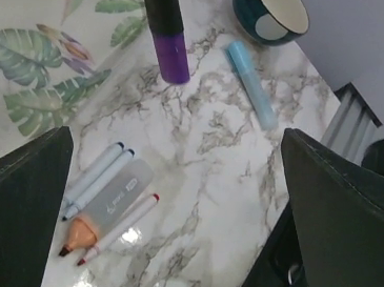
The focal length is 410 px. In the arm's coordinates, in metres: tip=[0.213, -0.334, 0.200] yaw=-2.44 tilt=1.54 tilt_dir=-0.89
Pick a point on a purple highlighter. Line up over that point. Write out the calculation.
Purple highlighter: pixel (162, 10)
Where the gripper would land: (9, 252)
Offset right in the image: about 0.004 m
Offset up in the image: about 0.091 m
Image right, in the arm's axes = (cos(yaw), sin(yaw)) = (cos(-2.44), sin(-2.44)) = (-0.764, -0.645)
Image up, in the arm's axes = (-sin(yaw), cos(yaw)) = (0.645, -0.764)
Move = offset right * image right + offset up * image up = 0.004 * (-0.764, -0.645) + 0.091 * (0.645, -0.764) = (0.056, -0.072) m
New position = tip + move = (0.213, -0.334) + (0.056, -0.072) = (0.269, -0.406) m
Distance to move = sqrt(0.056^2 + (-0.072)^2) = 0.091 m
Lined up already (within 0.02 m)? 0.091 >= 0.02, so no
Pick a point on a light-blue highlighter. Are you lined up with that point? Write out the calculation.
Light-blue highlighter: pixel (251, 84)
Where the gripper would land: (9, 252)
Offset right in the image: about 0.228 m
Offset up in the image: about 0.240 m
Image right, in the arm's axes = (cos(yaw), sin(yaw)) = (cos(-2.44), sin(-2.44)) = (-0.764, -0.645)
Image up, in the arm's axes = (-sin(yaw), cos(yaw)) = (0.645, -0.764)
Move = offset right * image right + offset up * image up = 0.228 * (-0.764, -0.645) + 0.240 * (0.645, -0.764) = (-0.019, -0.330) m
New position = tip + move = (0.213, -0.334) + (-0.019, -0.330) = (0.194, -0.664) m
Distance to move = sqrt((-0.019)^2 + (-0.330)^2) = 0.331 m
Lined up (within 0.02 m)? 0.331 >= 0.02, so no
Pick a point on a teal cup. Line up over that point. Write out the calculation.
Teal cup: pixel (270, 7)
Where the gripper would land: (9, 252)
Offset right in the image: about 0.219 m
Offset up in the image: about 0.328 m
Image right, in the arm's axes = (cos(yaw), sin(yaw)) = (cos(-2.44), sin(-2.44)) = (-0.764, -0.645)
Image up, in the arm's axes = (-sin(yaw), cos(yaw)) = (0.645, -0.764)
Move = offset right * image right + offset up * image up = 0.219 * (-0.764, -0.645) + 0.328 * (0.645, -0.764) = (0.044, -0.392) m
New position = tip + move = (0.213, -0.334) + (0.044, -0.392) = (0.257, -0.726) m
Distance to move = sqrt(0.044^2 + (-0.392)^2) = 0.394 m
Lined up already (within 0.02 m)? 0.394 >= 0.02, so no
